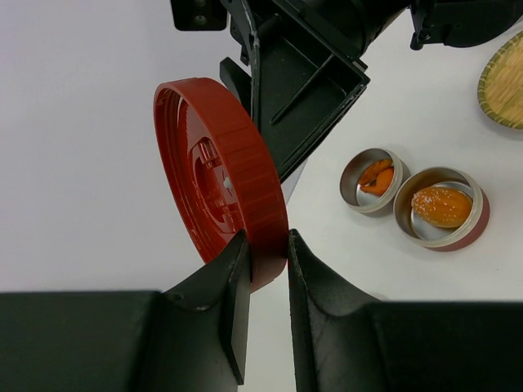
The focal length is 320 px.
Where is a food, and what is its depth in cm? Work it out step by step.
Location: (444, 207)
Edge pixels: (437, 226), (445, 187)
Size in pixels = sqrt((445 - 437)^2 + (226 - 187)^2) = 40 px
True size: about 5.5 cm
Distance from the camera = focal length * true size / size in pixels = 320 * 5.5 / 40 = 44.0 cm
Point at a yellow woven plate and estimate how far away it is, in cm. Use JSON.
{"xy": [500, 87], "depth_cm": 46.1}
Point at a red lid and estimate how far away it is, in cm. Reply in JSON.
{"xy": [239, 191], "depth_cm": 12.4}
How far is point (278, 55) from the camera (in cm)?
18.4
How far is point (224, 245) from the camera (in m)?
0.198
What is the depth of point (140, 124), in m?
0.566
